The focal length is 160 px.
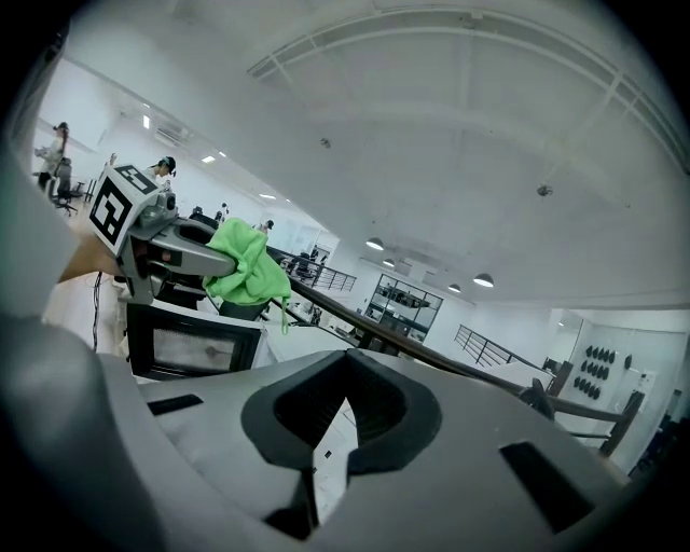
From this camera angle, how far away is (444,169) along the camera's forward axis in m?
2.56

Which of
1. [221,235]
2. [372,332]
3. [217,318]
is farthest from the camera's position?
[372,332]

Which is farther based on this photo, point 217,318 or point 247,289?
point 217,318

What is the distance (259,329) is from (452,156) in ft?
11.45

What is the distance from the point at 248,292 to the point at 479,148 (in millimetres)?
3297

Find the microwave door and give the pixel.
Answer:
(194, 341)

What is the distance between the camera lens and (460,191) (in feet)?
9.32

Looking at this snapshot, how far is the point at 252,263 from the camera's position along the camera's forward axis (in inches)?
7.46

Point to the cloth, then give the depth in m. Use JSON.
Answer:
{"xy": [249, 272], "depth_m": 0.187}

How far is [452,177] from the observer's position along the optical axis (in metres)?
2.62

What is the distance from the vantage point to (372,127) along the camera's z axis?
2295 mm

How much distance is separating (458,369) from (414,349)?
0.28m

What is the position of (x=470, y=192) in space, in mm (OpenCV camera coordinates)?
(2583, -1644, 2711)

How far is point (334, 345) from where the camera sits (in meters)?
0.53

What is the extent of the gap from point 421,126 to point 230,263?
315.6cm

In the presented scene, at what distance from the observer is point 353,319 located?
968 millimetres

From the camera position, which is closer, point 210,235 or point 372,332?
point 210,235

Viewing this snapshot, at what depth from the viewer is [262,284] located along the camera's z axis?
0.21 meters

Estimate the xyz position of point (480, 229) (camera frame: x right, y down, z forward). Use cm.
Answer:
(356.1, -112.6, 354.8)
